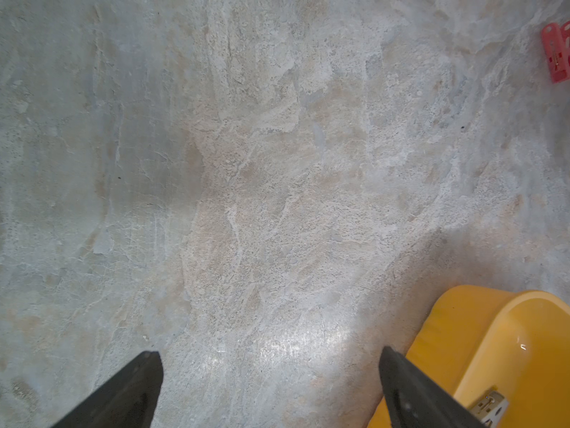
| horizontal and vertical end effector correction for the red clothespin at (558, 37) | 295 millimetres to the right / 134 millimetres up |
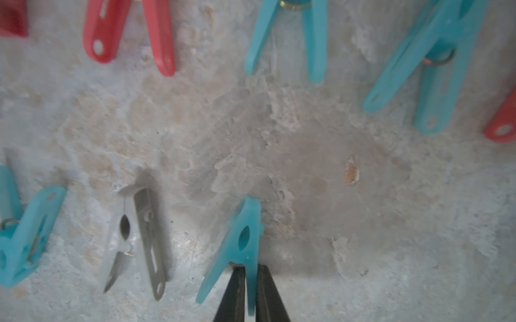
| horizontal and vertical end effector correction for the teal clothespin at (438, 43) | 69 millimetres to the right / 97 millimetres up |
